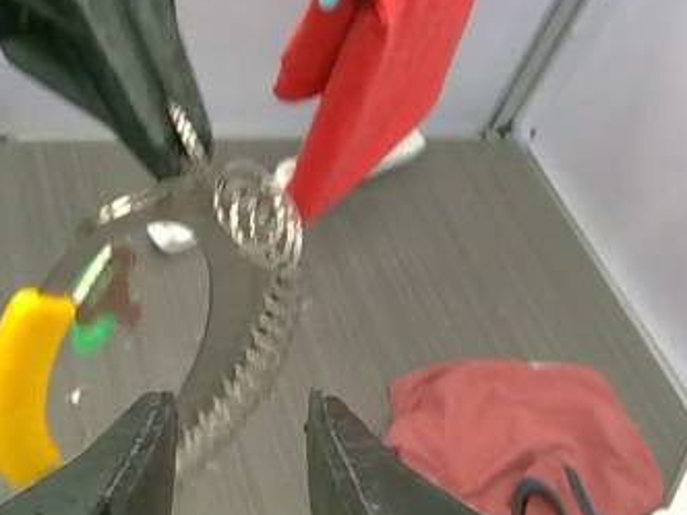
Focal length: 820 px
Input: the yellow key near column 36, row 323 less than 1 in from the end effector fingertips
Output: no
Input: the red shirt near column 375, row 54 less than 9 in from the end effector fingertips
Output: no
